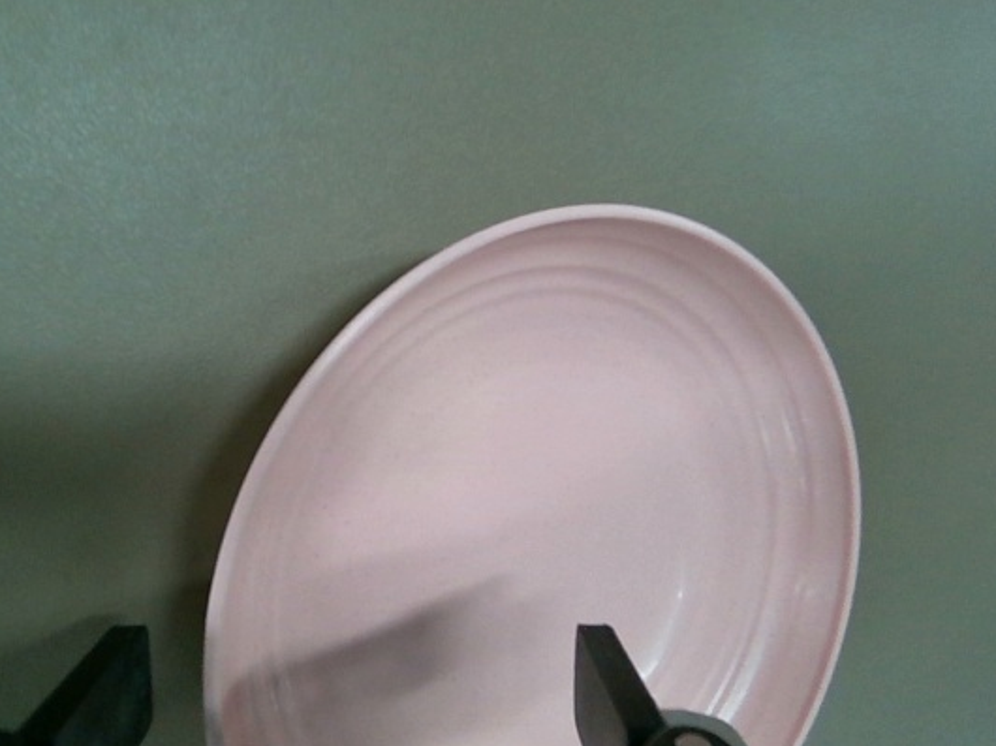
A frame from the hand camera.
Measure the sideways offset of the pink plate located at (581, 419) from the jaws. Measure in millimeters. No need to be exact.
58 mm right
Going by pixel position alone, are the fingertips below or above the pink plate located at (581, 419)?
Below
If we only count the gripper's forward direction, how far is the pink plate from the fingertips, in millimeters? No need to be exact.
About 41 mm
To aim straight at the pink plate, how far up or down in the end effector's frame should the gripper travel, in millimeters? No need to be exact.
44 mm up
